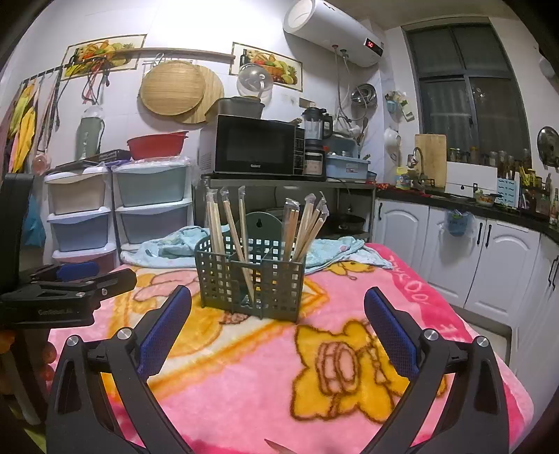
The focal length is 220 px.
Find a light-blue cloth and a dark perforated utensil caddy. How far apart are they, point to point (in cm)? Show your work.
Light-blue cloth: pixel (325, 253), depth ≈ 58.3 cm
Dark perforated utensil caddy: pixel (276, 279), depth ≈ 31.0 cm
Difference in the image plane ≈ 13.3 cm
Depth difference = 58.3 − 31.0 = 27.3 cm
Straight-line distance = √(difference in the image plane² + depth difference²) = √(13.3² + 27.3²) = 30.4 cm
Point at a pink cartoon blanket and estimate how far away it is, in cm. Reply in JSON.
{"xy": [237, 380], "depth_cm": 20.3}
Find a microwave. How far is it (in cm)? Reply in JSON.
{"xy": [243, 145], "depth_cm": 87.7}
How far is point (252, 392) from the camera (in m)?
0.187
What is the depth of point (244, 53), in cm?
108.1
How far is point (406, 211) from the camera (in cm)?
124.9
